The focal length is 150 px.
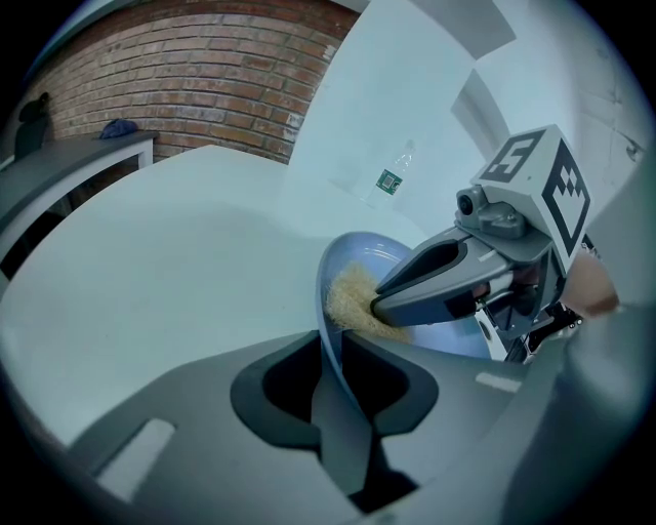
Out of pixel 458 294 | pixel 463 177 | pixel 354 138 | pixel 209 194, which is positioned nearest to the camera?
pixel 458 294

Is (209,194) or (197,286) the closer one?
(197,286)

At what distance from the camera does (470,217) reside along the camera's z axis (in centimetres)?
10.2

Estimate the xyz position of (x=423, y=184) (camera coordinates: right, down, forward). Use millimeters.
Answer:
(358, -286, 507)

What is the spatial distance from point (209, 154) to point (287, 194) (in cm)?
24.7

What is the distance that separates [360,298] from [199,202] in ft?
0.710

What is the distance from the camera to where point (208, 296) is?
9.3 centimetres

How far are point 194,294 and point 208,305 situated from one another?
0.014 m

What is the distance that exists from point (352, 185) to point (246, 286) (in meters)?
0.485

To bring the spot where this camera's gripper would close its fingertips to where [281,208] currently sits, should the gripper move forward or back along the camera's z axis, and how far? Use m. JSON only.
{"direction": "forward", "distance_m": 0.120}

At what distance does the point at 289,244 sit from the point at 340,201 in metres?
0.248

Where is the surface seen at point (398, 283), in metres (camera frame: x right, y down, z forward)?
(0.058, 0.022, 0.126)

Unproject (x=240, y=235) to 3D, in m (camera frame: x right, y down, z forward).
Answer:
(-0.097, -0.025, 0.151)

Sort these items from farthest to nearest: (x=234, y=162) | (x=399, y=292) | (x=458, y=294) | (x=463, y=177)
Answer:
1. (x=463, y=177)
2. (x=234, y=162)
3. (x=399, y=292)
4. (x=458, y=294)

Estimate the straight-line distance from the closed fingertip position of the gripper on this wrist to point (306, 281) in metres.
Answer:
0.060

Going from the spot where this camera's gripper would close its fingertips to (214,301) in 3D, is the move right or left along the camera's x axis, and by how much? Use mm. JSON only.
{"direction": "left", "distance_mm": 91}

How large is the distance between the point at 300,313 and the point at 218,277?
73mm

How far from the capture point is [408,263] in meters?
0.130

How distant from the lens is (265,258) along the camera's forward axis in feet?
0.481

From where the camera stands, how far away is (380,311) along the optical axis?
4.33 inches

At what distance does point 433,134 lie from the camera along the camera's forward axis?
0.385 metres

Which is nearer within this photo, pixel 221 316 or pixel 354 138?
pixel 221 316

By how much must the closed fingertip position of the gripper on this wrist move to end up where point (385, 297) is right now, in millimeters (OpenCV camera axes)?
(34, -23, 1)

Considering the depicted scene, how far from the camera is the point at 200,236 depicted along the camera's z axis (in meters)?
0.123

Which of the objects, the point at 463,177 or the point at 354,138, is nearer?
the point at 354,138

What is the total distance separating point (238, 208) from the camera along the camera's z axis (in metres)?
0.181

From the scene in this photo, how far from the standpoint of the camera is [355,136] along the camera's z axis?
15.41 inches
